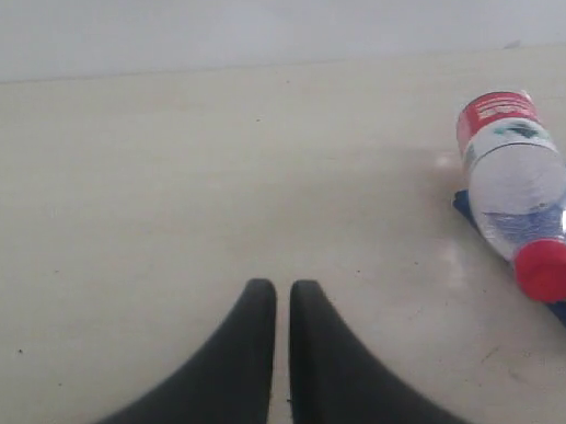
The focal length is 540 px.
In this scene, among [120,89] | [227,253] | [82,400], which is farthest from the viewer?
[120,89]

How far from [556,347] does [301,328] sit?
11.37 inches

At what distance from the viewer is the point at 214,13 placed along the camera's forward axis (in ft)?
2.11

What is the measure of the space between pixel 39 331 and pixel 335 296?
192mm

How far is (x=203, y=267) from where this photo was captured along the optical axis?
0.39m

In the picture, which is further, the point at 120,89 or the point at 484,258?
the point at 120,89

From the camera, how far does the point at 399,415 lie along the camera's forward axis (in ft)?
0.21

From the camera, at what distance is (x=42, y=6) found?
2.043 feet

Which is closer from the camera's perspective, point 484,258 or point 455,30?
point 484,258

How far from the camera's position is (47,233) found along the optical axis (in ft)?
1.42

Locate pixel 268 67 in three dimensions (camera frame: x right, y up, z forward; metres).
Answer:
(-0.018, 0.185, 0.685)

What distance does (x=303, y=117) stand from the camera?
57.4 centimetres

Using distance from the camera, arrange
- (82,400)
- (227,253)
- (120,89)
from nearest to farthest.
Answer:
(82,400) < (227,253) < (120,89)

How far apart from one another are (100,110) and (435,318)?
1.429 feet

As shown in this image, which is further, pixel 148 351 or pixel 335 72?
pixel 335 72

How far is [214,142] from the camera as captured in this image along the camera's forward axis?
1.761ft

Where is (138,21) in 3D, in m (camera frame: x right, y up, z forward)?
(-0.172, 0.228, 0.643)

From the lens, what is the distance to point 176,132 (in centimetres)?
55.8

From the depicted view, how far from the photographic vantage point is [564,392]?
302 mm

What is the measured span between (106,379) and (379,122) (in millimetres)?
366

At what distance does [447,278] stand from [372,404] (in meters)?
0.32

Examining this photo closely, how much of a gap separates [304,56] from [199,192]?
0.993 feet

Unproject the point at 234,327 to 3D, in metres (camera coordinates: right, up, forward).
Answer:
(-0.008, -0.020, 0.093)
